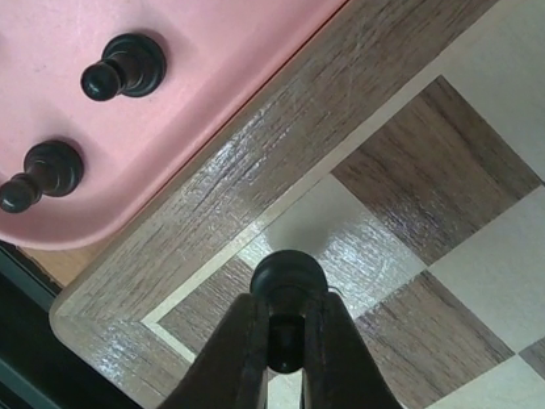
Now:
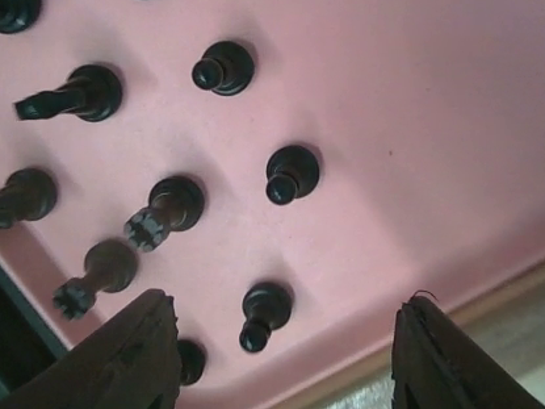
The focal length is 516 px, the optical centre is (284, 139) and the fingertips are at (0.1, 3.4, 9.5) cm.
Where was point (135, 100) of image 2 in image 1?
out of view
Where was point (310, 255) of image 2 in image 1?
out of view
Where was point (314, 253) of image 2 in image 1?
out of view
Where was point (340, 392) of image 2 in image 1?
[228, 131]
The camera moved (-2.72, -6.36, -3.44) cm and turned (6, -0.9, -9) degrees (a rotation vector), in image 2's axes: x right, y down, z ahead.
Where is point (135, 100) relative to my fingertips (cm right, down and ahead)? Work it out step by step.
Same point in image 1: out of view, so can't triangulate
Depth by eye ≈ 16.0 cm
Right of the camera = (x - centre x) × depth / focal length = (135 - 284) × 16.0 / 516 = -4.6 cm
Down from the camera = (y - centre y) × depth / focal length = (100 - 139) × 16.0 / 516 = -1.2 cm
From the fingertips = (right, down, depth) - fingertips = (-4.6, -1.2, 16.0) - (0.1, 3.4, 9.5) = (-4.7, -4.6, 6.5) cm
Is that point where the fingertips would close? no
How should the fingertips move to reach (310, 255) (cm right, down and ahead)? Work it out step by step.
Same point in image 1: out of view, so can't triangulate
Depth by eye ≈ 16.0 cm
Right of the camera = (x - centre x) × depth / focal length = (310 - 284) × 16.0 / 516 = 0.8 cm
Down from the camera = (y - centre y) × depth / focal length = (255 - 139) × 16.0 / 516 = 3.6 cm
From the fingertips = (right, down, depth) - fingertips = (0.8, 3.6, 16.0) - (0.1, 3.4, 9.5) = (0.7, 0.2, 6.5) cm
Is that point where the fingertips would close? no
